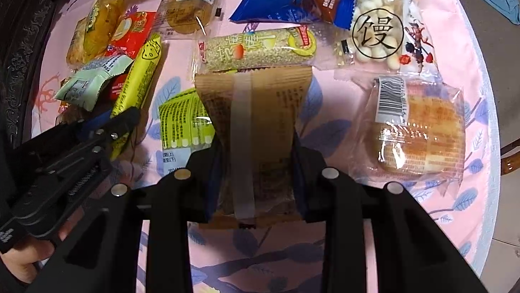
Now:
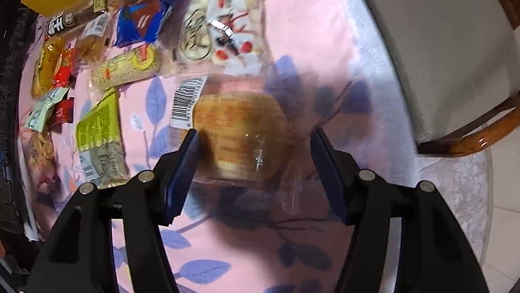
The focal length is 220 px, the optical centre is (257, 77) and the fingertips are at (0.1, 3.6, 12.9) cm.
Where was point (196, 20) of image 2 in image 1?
[378, 19]
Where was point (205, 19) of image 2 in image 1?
[397, 21]
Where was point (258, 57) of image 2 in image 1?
[434, 68]
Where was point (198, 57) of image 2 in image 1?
[378, 56]
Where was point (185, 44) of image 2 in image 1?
[364, 39]
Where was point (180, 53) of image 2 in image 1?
[350, 47]
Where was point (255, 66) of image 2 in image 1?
[430, 76]
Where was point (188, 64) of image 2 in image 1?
[358, 60]
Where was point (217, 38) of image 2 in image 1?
[408, 43]
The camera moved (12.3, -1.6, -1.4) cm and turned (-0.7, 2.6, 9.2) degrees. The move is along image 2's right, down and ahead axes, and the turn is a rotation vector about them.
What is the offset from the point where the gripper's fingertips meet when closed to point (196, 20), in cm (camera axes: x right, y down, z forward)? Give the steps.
In image 1: (378, 19)
Lens distortion: too large to triangulate
Depth ≈ 16.1 cm
Right of the camera ≈ -4.7 cm
Down from the camera ≈ -4.4 cm
From the fingertips = (right, down, depth) − fingertips = (-4.7, -4.4, 16.1) − (0.1, 3.6, 12.9) = (-4.8, -8.0, 3.2) cm
Between the fingers? no
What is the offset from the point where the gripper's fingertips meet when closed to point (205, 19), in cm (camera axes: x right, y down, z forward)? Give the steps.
In image 1: (397, 21)
Lens distortion: too large to triangulate
Depth ≈ 15.2 cm
Right of the camera ≈ -3.8 cm
Down from the camera ≈ -4.2 cm
From the fingertips = (right, down, depth) − fingertips = (-3.8, -4.2, 15.2) − (0.1, 3.6, 12.9) = (-3.9, -7.8, 2.3) cm
Between the fingers? no
